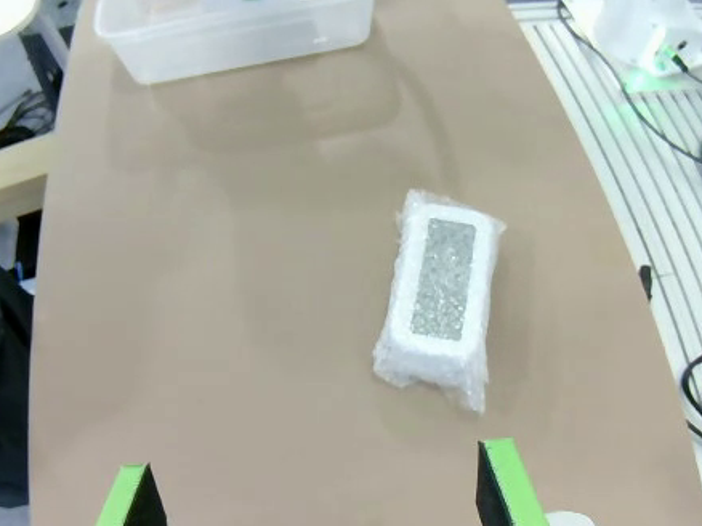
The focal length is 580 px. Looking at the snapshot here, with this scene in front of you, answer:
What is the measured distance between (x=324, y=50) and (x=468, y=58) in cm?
17.2

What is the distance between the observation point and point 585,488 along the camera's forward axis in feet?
1.42

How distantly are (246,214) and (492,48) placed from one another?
36.7cm

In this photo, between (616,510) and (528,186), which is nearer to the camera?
(616,510)

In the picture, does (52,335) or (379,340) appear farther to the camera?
(52,335)

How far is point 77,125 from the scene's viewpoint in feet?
2.12

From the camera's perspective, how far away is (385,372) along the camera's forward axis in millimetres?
463

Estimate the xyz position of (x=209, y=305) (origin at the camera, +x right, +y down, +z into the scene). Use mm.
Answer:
(-131, 39, 526)

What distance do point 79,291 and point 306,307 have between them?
0.764 feet

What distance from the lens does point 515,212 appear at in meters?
0.56

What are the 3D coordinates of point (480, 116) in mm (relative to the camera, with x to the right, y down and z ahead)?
(143, -162, 620)

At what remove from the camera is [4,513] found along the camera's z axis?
4.088 ft

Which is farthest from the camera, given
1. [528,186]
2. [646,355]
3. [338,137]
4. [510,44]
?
[510,44]

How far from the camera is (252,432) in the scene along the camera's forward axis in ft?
1.54

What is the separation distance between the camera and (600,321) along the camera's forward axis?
1.651 ft

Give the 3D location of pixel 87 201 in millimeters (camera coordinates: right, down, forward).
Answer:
(-287, -71, 592)

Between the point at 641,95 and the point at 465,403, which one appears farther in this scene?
the point at 641,95

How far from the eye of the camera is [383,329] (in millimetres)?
460

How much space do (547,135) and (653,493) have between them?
380mm

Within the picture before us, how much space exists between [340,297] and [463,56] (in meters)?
0.35

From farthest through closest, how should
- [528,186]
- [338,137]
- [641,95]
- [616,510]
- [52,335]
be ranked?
[641,95], [338,137], [528,186], [52,335], [616,510]

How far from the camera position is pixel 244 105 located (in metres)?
0.64

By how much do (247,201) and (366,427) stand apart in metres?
0.26
